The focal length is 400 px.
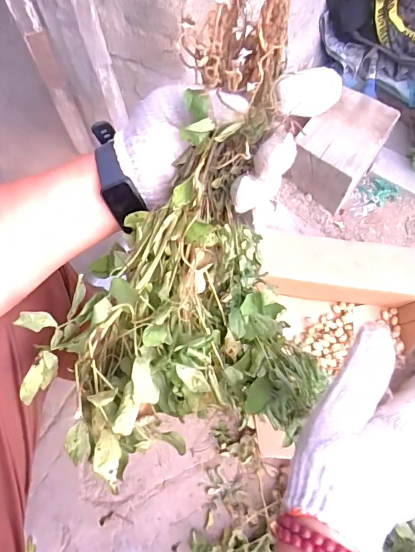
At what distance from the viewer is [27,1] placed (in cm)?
63.5

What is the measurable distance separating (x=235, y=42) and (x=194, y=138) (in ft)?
0.244

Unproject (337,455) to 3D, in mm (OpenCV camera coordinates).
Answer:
(73, 100, 225)

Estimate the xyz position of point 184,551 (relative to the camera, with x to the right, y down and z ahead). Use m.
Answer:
(-0.037, 0.452, 0.661)

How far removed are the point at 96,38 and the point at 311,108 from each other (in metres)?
0.551

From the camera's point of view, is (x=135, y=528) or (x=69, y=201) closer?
(x=69, y=201)

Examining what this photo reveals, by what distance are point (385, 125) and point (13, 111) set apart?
0.807m

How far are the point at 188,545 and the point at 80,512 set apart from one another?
18.7cm

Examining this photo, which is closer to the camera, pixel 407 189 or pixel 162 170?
pixel 162 170

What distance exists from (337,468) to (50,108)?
0.861 meters

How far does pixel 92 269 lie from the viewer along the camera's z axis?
31.8cm

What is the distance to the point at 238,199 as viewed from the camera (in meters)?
0.251

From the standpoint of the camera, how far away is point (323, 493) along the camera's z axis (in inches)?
8.62

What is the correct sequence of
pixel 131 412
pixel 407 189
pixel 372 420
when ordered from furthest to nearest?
1. pixel 407 189
2. pixel 131 412
3. pixel 372 420

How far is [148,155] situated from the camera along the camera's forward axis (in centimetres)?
28.0

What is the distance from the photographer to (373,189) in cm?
100.8

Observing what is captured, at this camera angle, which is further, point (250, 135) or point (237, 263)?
point (237, 263)

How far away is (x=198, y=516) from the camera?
686 millimetres

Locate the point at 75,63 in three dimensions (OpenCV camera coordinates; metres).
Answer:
(-0.219, -0.353, 0.670)

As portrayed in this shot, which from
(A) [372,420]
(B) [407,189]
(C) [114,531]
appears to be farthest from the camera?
(B) [407,189]

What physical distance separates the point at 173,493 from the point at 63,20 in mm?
801

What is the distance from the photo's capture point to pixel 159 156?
0.279 metres

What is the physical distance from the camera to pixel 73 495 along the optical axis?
2.226ft
